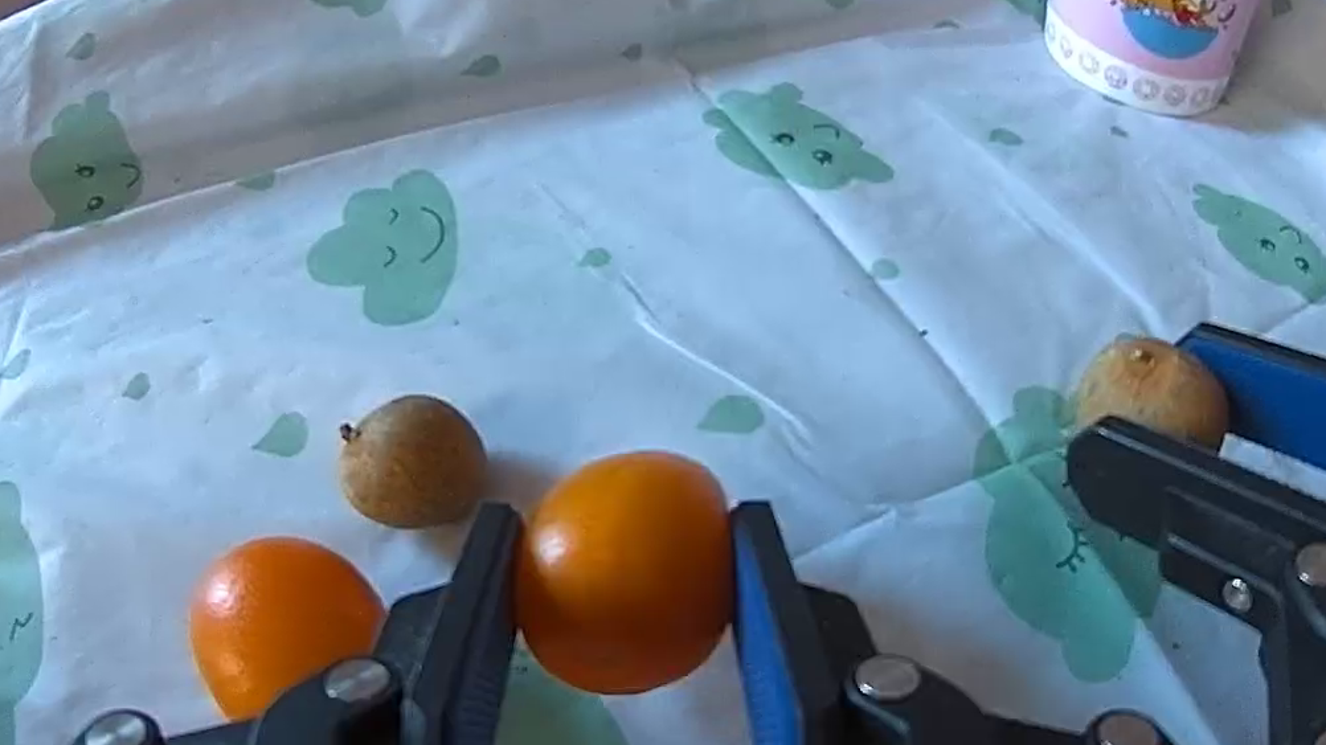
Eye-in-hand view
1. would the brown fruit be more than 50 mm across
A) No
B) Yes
A
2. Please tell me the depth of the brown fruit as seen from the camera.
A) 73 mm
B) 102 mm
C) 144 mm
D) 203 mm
C
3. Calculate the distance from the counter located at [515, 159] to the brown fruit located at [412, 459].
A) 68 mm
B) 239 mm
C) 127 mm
C
